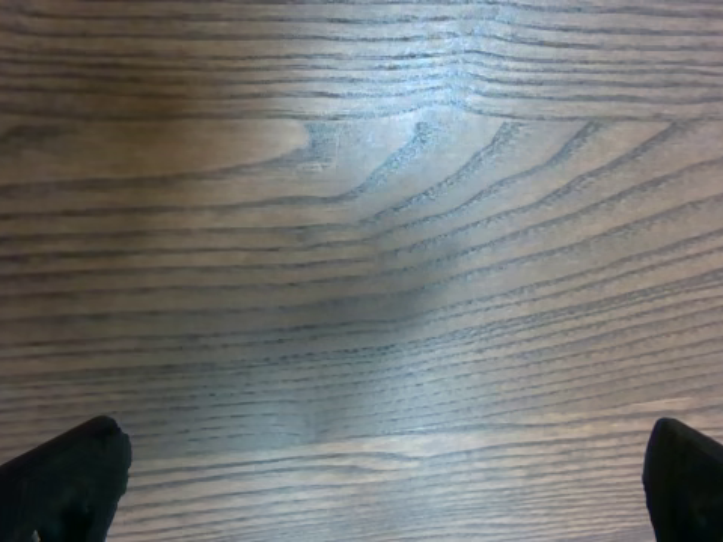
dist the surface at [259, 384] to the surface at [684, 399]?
Roughly 188 mm in a straight line.
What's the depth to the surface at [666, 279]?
The surface at [666, 279] sits about 195 mm away.
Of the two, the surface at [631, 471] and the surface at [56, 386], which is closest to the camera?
The surface at [56, 386] is nearer.
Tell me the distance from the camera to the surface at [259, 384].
Roughly 186 mm.
